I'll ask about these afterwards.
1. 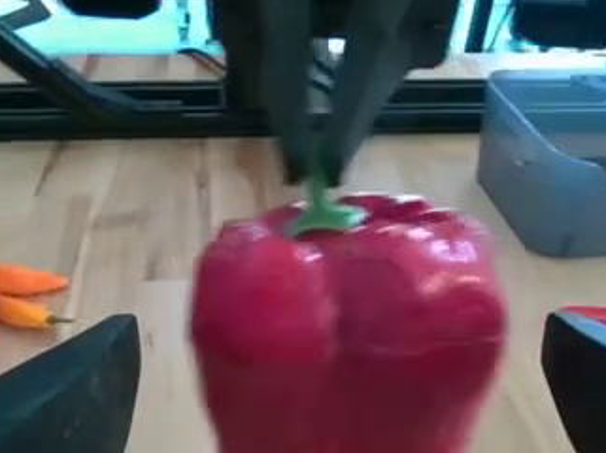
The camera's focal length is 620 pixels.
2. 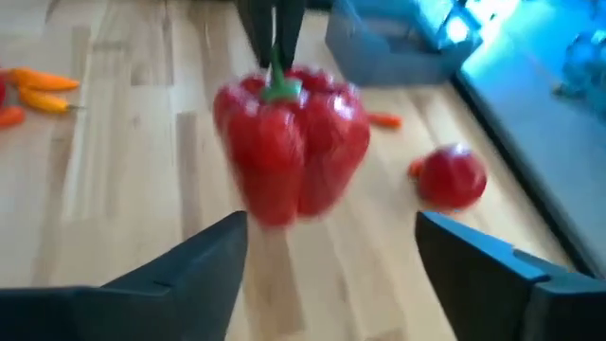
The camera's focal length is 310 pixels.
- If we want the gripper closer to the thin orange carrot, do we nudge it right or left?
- left
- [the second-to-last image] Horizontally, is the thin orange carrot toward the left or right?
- left
